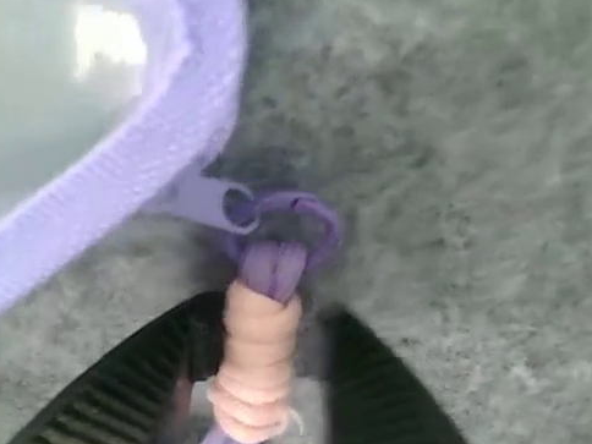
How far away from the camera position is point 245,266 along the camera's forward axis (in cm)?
11.0

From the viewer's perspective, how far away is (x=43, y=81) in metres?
0.099

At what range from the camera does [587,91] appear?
4.14 inches

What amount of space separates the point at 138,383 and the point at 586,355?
0.331 ft

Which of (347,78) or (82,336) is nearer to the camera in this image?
(347,78)

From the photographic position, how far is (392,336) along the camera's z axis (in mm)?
127

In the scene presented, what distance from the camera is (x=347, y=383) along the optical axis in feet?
0.333

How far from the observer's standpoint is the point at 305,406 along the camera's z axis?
0.440 feet

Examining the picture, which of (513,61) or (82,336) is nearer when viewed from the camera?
(513,61)

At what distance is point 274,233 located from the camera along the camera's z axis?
0.379 feet

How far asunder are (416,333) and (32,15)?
0.101 meters

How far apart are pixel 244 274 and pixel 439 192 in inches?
1.67

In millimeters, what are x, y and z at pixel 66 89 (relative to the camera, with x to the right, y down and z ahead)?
(-42, -24, 100)

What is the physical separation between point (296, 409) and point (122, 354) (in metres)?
0.051

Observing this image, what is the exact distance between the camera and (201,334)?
0.109 meters

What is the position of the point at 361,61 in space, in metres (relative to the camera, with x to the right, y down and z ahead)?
(0.012, -0.029, 0.101)

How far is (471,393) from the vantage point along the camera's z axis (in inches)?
5.28

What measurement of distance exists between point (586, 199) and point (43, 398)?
0.129m

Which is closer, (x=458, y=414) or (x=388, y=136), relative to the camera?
(x=388, y=136)

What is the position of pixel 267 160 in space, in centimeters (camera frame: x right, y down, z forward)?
(-0.6, -1.2, 10.8)

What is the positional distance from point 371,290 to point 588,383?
6.0 centimetres
